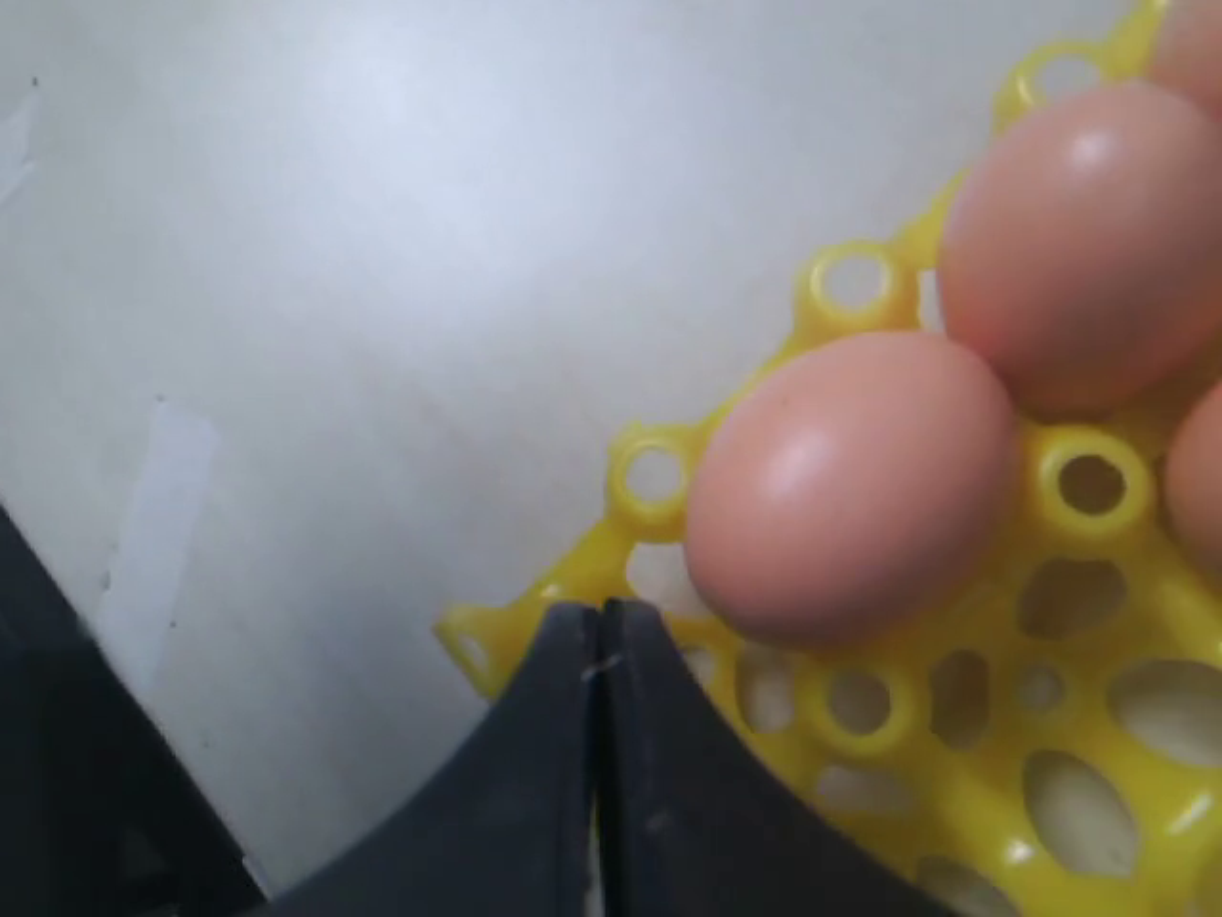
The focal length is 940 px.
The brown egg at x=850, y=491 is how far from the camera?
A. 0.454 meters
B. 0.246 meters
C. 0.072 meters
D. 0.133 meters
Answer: D.
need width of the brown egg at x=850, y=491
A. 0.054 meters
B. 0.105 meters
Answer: A.
